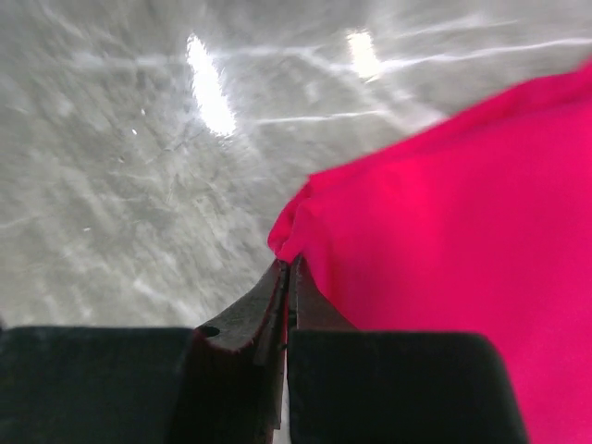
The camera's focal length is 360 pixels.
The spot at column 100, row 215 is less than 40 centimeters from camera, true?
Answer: yes
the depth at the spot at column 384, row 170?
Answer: 16.6 centimeters
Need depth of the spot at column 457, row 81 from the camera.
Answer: 15.9 centimeters
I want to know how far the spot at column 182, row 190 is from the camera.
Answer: 18.2 centimeters
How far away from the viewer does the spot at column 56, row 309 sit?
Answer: 20.8 centimeters
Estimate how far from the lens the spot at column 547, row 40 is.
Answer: 15.2 centimeters
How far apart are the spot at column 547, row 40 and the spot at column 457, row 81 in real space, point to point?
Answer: 3.9 centimeters
